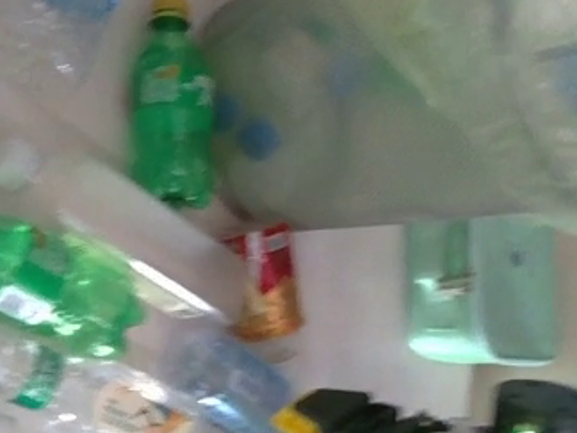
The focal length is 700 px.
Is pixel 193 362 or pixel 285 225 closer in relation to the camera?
pixel 193 362

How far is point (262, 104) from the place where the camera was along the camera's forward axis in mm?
521

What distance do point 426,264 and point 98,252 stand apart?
43.4 cm

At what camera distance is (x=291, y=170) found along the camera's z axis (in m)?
0.54

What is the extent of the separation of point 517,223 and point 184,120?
48.9 centimetres

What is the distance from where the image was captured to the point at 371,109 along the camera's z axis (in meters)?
0.47

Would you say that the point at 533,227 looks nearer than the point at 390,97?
No

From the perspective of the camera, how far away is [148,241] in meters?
0.47

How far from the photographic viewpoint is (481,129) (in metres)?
0.42

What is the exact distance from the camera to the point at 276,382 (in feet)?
1.79

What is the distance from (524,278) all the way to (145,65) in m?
0.53

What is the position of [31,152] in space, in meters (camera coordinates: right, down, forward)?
(-0.158, -0.039, 0.425)

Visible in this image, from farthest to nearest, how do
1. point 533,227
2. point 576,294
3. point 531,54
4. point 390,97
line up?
point 576,294 > point 533,227 > point 390,97 > point 531,54

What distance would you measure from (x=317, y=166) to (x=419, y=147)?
0.09 meters

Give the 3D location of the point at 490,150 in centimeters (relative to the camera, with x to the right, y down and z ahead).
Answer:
(11.8, -3.8, 42.7)

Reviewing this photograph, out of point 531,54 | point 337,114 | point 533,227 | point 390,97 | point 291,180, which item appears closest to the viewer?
point 531,54

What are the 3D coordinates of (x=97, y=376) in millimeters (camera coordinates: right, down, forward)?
(-120, 100, 423)

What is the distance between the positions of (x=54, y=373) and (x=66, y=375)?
0.033 ft

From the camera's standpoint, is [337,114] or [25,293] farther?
[337,114]

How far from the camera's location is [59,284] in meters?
0.41

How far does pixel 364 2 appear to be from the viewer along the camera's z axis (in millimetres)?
446

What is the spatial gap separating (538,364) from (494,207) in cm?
42.0

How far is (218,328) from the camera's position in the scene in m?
0.53
